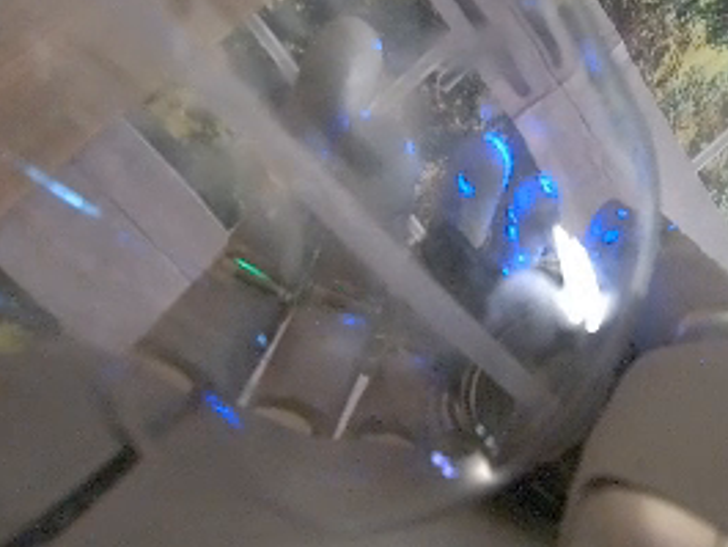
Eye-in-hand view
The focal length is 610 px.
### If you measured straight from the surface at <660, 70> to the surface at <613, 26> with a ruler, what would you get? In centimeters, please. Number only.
5.2

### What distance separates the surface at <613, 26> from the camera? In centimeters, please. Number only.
46.8

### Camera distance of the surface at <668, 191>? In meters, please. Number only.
0.496

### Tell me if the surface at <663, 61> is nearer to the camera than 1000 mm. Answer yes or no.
Yes.

